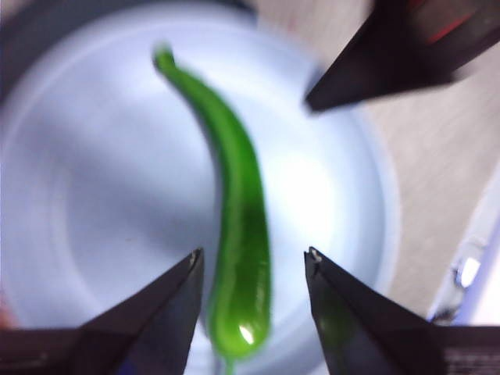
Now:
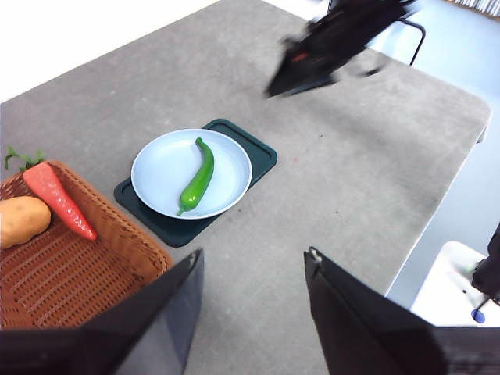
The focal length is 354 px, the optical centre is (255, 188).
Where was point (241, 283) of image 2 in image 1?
hidden
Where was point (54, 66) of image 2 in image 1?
out of view
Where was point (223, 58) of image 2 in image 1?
out of view
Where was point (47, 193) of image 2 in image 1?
out of view
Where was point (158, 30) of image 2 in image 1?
out of view
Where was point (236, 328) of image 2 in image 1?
out of view
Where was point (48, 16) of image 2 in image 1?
out of view
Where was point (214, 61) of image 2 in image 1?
out of view
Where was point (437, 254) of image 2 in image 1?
out of view
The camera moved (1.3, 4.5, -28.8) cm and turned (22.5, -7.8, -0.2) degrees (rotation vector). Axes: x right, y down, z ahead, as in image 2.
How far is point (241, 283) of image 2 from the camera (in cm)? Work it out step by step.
Same point in image 1: hidden, so can't triangulate
Estimated depth ≈ 51.5 cm
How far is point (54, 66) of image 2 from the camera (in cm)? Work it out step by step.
Same point in image 1: out of view, so can't triangulate
Estimated depth ≈ 76.6 cm
